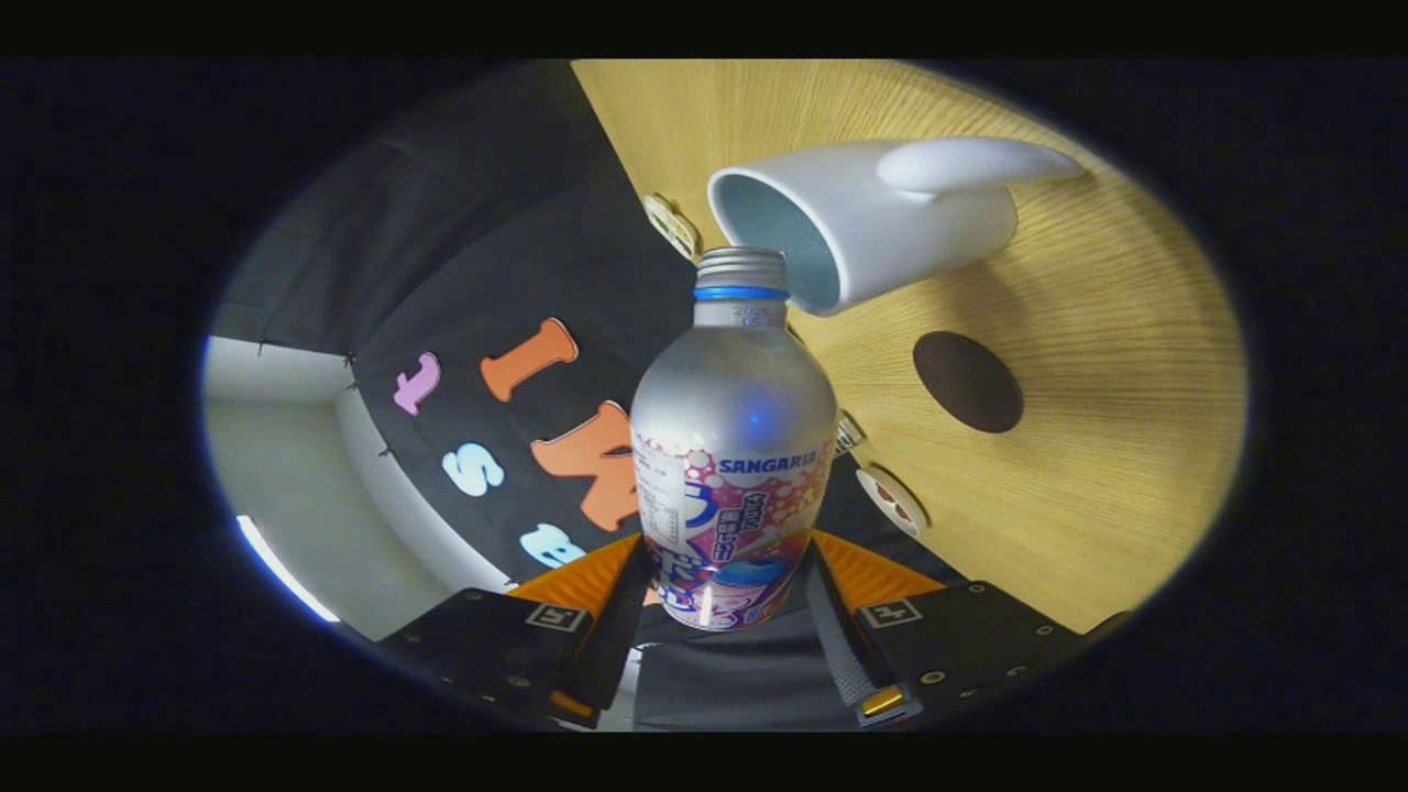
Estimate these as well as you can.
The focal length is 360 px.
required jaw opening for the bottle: 5.9 cm
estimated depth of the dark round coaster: 19.6 cm
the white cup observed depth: 7.3 cm
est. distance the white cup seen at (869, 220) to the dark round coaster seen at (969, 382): 18.4 cm
